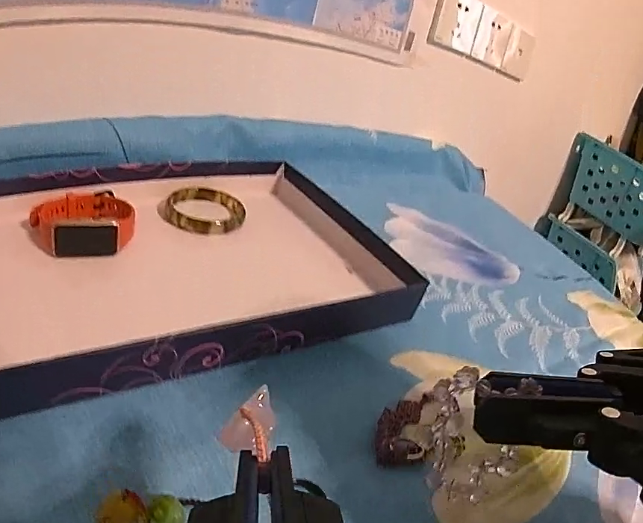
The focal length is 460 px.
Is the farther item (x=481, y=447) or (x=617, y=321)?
(x=617, y=321)

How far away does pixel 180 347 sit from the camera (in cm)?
19.5

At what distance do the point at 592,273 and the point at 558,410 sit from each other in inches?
37.88

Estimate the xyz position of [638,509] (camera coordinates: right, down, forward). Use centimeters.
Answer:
(21.6, 14.4, 21.4)

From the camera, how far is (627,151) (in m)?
1.124

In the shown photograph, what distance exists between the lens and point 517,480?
0.212 m

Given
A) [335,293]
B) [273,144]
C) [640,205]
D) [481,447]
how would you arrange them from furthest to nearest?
[640,205] → [273,144] → [335,293] → [481,447]

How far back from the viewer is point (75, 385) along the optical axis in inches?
6.65

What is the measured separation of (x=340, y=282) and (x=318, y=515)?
0.789ft

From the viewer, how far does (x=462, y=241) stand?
45.9 centimetres

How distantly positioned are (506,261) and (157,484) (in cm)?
40.7

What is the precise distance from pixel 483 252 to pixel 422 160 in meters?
0.222

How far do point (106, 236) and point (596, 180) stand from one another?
1024mm

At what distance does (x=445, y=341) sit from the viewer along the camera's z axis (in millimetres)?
301

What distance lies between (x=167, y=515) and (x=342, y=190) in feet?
1.233

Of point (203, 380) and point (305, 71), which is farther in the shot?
point (305, 71)

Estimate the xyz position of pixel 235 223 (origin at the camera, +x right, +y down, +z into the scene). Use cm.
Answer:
(-6.2, -2.9, 33.5)

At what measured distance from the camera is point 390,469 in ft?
0.651

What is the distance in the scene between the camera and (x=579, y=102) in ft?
2.816

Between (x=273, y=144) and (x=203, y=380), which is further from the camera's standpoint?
(x=273, y=144)

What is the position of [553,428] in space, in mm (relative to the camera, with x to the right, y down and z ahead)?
(81, 52, 134)

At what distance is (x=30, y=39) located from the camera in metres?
0.296

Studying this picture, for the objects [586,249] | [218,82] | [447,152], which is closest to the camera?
[218,82]
